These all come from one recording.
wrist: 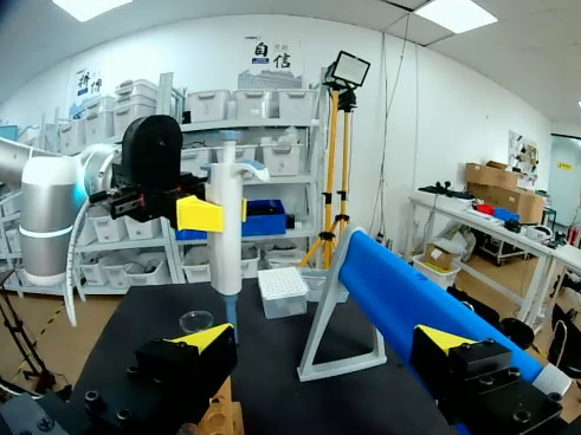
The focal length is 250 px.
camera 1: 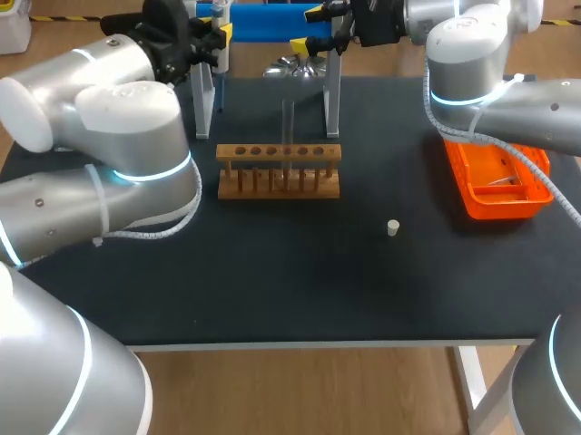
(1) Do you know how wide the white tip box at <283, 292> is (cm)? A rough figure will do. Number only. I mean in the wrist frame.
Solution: 11
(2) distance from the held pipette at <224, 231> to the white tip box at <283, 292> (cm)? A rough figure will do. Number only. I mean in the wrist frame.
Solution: 38
